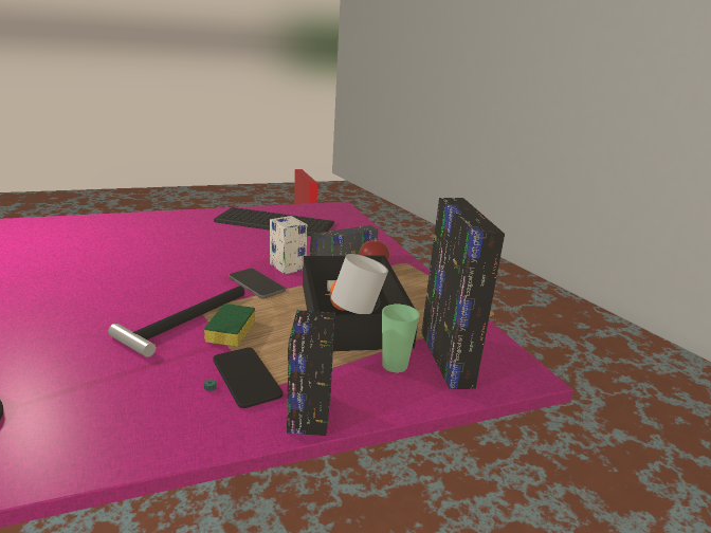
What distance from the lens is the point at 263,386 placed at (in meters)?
0.887

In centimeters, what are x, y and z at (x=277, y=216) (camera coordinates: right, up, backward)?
(-25.3, 16.3, -169.8)

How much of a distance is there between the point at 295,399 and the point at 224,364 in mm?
221

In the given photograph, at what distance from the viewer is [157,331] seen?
1.014 meters

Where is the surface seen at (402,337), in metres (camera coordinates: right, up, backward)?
(0.083, -0.126, -0.929)

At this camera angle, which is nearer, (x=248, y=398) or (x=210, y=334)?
(x=248, y=398)

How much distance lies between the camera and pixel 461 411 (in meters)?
0.876

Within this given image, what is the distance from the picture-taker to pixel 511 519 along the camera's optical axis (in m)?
1.806

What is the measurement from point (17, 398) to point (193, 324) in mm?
333

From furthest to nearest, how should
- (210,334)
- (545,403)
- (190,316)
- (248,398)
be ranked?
(190,316)
(210,334)
(545,403)
(248,398)

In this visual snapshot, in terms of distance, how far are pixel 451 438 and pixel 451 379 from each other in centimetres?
135.9

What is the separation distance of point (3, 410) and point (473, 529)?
1494 mm

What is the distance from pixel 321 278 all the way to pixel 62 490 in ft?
2.340

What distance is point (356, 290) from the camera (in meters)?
1.023

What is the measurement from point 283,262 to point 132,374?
50.1 centimetres

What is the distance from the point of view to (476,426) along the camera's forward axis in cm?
223.5

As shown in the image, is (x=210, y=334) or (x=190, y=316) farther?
(x=190, y=316)

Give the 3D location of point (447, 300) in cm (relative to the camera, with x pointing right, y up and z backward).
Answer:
(16.3, -6.1, -93.9)

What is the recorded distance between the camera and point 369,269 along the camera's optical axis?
109.8 centimetres

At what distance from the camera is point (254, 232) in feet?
5.228

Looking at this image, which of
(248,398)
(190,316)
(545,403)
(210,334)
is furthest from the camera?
(190,316)

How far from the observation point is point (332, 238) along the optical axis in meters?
1.350
